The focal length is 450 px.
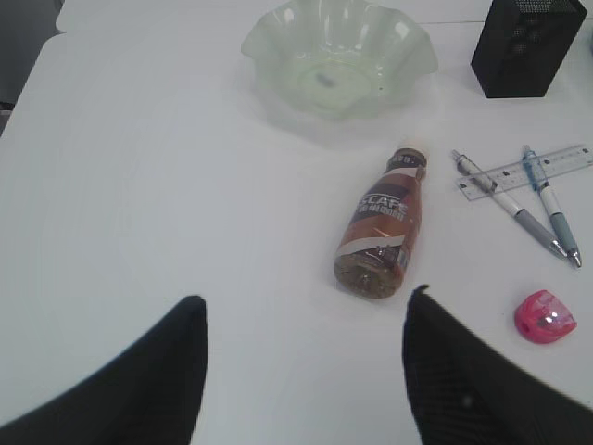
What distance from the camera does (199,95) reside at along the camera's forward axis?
1.807ft

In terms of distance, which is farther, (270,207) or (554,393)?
(270,207)

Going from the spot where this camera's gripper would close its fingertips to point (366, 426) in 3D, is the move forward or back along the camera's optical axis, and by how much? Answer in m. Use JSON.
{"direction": "forward", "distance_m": 0.209}

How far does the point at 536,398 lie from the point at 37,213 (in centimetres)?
46.7

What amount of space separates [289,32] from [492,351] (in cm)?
55.0

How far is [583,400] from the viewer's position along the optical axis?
34.3cm

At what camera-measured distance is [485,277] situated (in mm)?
405

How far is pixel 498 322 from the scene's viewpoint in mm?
380

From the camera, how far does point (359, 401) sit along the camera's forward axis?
34.0 centimetres

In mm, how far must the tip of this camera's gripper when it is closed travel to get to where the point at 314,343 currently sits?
258

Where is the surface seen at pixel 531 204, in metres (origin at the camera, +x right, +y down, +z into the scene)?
(0.232, -0.003, 0.456)

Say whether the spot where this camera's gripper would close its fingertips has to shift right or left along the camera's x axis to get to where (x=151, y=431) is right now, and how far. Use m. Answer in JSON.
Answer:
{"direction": "left", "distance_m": 0.028}

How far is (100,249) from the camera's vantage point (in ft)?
1.368

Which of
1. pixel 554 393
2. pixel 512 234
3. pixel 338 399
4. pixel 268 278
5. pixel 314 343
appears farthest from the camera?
pixel 512 234

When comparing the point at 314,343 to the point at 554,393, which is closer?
the point at 554,393

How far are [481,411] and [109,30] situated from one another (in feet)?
2.256

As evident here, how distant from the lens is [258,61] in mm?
529

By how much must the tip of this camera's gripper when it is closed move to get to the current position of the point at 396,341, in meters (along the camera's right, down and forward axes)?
(0.077, 0.076, 0.248)

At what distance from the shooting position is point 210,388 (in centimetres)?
34.4

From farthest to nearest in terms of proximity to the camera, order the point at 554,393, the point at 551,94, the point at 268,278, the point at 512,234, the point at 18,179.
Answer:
the point at 551,94, the point at 18,179, the point at 512,234, the point at 268,278, the point at 554,393

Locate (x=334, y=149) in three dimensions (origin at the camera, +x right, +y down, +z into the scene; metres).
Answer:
(0.040, -0.063, 0.498)

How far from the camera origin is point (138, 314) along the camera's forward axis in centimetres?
37.9

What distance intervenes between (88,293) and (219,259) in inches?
4.42

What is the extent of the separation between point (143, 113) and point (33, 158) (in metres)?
0.123

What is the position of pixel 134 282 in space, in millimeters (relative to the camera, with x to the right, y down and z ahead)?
(-141, 65, 397)

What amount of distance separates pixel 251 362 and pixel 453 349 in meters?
0.290
